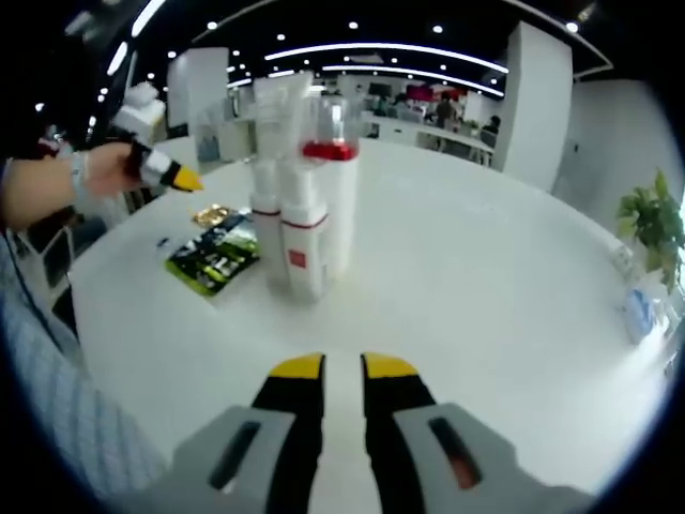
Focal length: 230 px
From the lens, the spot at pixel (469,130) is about 2.54 m away.
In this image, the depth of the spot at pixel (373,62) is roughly 3.74 m.
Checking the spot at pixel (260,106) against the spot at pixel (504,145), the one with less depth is the spot at pixel (260,106).
